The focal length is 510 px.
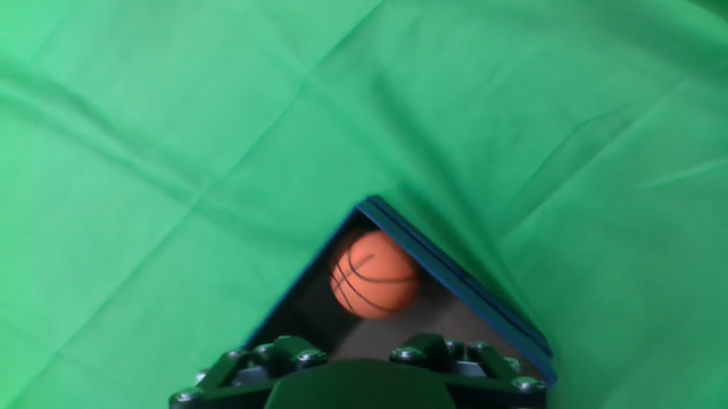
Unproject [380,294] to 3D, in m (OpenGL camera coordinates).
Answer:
(0.008, -0.058, -0.314)

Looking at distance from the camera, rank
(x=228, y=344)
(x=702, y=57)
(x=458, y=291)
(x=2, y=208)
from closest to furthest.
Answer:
(x=458, y=291) < (x=702, y=57) < (x=228, y=344) < (x=2, y=208)

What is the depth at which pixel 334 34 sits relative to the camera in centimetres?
37.2

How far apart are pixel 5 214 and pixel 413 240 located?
0.341m

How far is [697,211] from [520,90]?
139mm

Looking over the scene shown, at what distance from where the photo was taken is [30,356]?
42.7 cm

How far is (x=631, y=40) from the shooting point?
0.339 meters

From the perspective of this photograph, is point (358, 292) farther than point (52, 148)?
No

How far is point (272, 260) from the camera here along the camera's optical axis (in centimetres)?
38.9

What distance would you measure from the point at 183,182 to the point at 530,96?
0.864ft

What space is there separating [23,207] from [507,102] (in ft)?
1.280

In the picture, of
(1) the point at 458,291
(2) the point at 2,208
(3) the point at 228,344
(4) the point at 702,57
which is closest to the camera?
(1) the point at 458,291

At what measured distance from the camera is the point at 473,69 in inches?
14.04

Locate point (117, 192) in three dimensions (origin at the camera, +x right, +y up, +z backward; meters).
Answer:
(-0.197, 0.006, -0.407)

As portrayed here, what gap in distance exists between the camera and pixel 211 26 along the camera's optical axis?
1.272ft

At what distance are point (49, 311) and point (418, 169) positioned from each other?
32.2 centimetres

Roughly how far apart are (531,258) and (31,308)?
400mm

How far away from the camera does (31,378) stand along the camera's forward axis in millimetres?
428

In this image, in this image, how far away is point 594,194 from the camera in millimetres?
347

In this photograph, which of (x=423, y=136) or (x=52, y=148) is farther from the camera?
(x=52, y=148)

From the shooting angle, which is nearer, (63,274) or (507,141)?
(507,141)

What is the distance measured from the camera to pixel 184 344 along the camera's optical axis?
404mm

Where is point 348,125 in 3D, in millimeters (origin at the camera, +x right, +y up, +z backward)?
(-14, 54, -373)
